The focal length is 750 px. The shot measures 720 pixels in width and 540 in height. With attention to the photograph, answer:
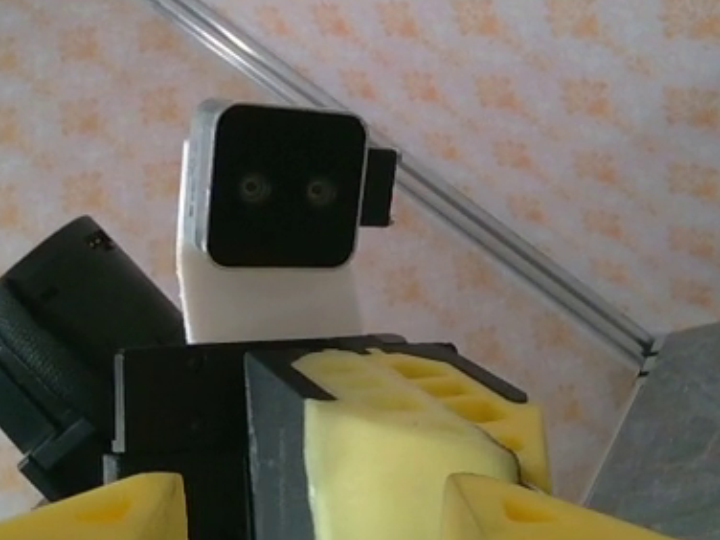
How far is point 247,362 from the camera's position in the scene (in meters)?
0.164

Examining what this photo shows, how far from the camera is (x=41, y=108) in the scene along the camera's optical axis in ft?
2.767

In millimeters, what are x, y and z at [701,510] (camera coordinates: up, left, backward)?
(-206, -293, -673)

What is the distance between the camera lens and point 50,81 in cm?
85.2

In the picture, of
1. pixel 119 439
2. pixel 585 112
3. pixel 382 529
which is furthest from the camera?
pixel 585 112

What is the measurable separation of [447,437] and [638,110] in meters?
0.602

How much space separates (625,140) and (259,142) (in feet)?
1.926

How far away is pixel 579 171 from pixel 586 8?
213mm

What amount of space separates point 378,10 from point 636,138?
275 mm

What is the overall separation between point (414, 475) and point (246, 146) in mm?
93

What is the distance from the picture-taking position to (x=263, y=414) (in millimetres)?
156

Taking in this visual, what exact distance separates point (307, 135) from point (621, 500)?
704 millimetres

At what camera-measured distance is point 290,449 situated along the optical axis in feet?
0.470

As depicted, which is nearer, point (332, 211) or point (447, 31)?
point (332, 211)

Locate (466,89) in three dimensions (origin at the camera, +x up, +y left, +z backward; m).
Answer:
(0.185, -0.107, -0.761)

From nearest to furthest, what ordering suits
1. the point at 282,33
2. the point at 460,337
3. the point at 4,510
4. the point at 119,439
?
1. the point at 119,439
2. the point at 4,510
3. the point at 282,33
4. the point at 460,337

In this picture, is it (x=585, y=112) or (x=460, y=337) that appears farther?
(x=460, y=337)

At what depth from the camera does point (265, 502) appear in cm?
15.3

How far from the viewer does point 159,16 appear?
35.66 inches

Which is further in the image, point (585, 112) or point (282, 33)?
point (282, 33)

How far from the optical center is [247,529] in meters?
0.176

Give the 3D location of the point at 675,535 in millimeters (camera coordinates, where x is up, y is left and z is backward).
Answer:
(-231, -274, -682)

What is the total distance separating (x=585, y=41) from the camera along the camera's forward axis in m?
0.625
